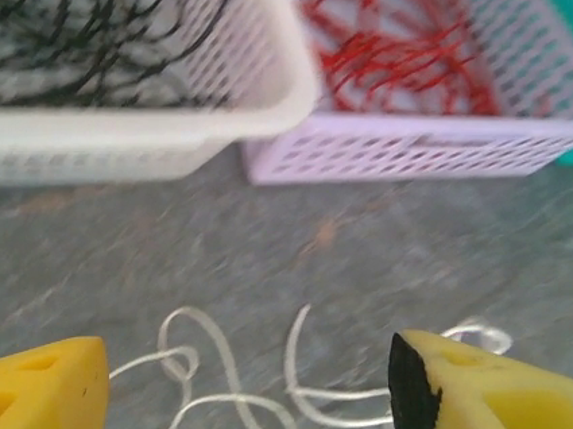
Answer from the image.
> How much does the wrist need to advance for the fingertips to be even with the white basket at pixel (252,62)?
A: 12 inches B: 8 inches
B
